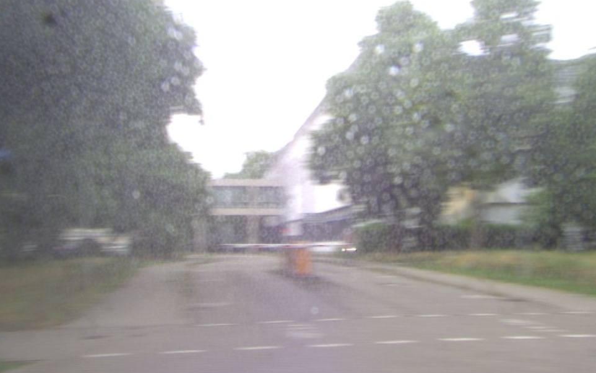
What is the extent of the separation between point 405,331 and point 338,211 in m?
45.8

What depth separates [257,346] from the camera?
839cm

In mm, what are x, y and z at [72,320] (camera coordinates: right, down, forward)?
(-4064, 2310, 10773)

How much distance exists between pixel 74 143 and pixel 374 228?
1017 inches

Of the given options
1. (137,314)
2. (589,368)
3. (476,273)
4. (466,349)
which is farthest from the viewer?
(476,273)

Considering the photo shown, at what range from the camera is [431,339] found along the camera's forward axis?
887cm

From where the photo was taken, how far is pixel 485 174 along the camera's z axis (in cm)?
2543

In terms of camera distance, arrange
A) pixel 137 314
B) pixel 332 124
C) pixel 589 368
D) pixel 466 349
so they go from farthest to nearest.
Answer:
pixel 332 124, pixel 137 314, pixel 466 349, pixel 589 368

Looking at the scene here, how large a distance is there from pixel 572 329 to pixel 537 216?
28.9m

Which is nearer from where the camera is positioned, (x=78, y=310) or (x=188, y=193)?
(x=78, y=310)

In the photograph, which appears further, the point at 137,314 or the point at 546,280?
the point at 546,280

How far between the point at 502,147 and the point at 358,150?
740cm

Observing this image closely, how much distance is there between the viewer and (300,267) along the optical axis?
65.2ft

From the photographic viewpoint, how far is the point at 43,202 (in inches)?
1258

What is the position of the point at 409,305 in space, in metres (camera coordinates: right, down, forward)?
(2.40, 2.46, 12.93)

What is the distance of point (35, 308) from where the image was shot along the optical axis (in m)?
12.0

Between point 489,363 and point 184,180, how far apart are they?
110 feet

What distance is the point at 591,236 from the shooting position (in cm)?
3716

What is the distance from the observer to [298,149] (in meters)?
74.8

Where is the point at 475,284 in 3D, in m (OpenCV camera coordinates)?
(5.34, 2.81, 18.07)

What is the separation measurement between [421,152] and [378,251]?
14331mm

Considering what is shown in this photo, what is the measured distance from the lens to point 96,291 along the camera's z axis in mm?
14313

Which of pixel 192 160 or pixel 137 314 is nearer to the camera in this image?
pixel 137 314
